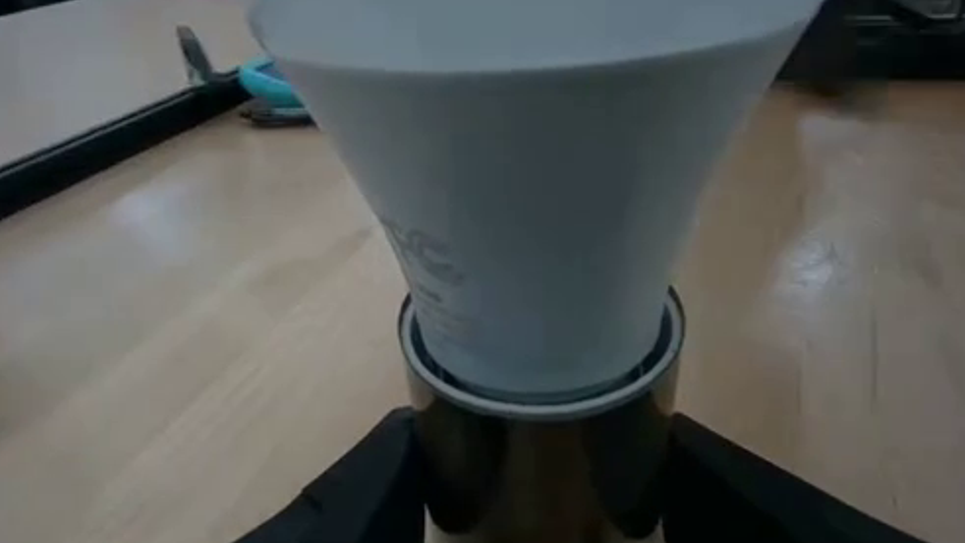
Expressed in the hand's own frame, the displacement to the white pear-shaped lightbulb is 0in left, 2in up and 2in back.
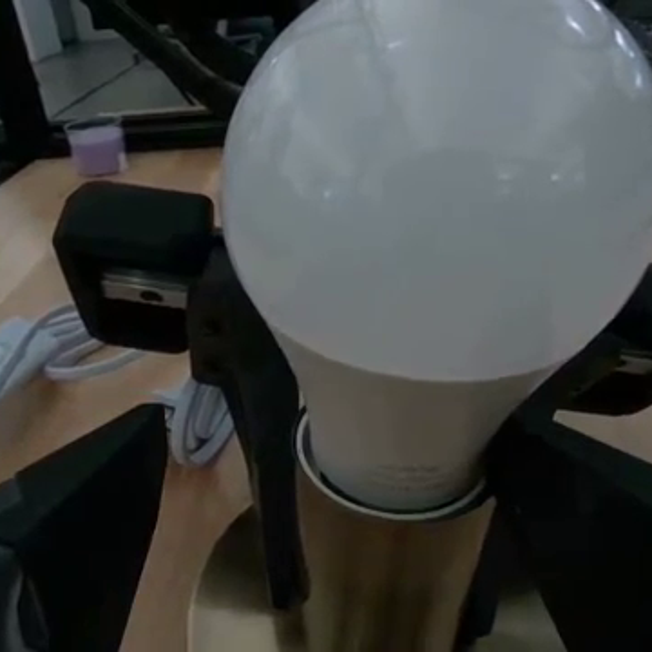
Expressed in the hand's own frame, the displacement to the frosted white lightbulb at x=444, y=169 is 0in right, 2in up and 1in back.
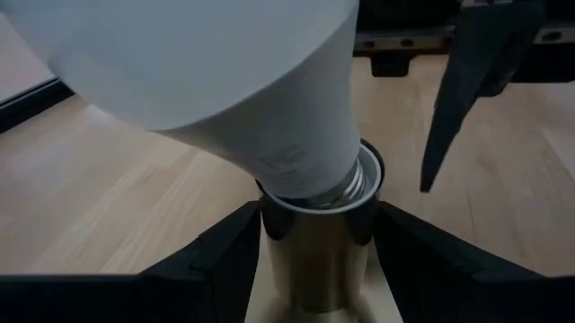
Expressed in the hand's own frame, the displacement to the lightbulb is 1in left, 2in up and 2in back.
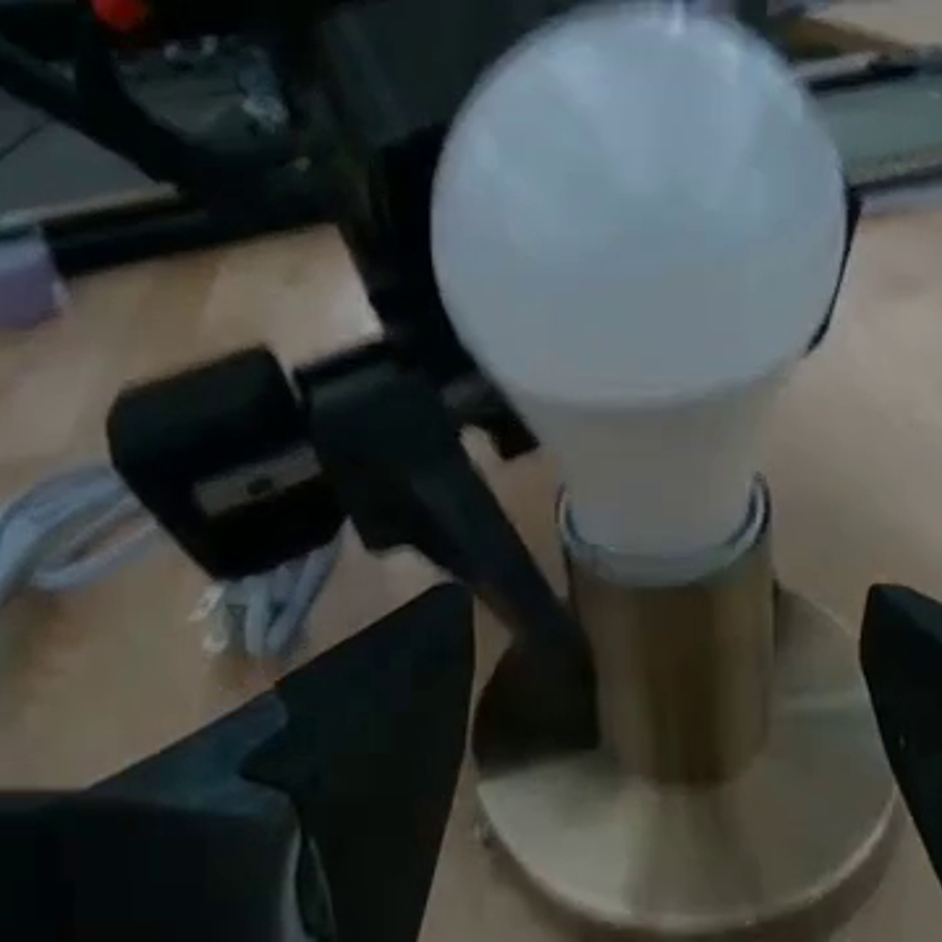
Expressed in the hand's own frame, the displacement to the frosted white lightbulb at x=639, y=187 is 0in left, 2in up and 1in forward.
